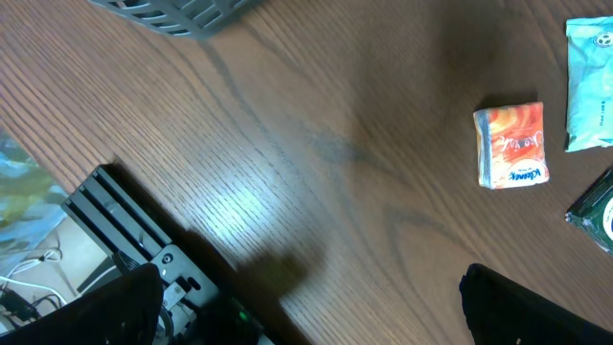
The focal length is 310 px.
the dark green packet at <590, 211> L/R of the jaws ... right
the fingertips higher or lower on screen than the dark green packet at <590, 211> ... lower
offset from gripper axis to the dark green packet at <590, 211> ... right 263 millimetres, down 86 millimetres
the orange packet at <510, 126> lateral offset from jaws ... right 176 millimetres
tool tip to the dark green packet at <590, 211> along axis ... 172 millimetres
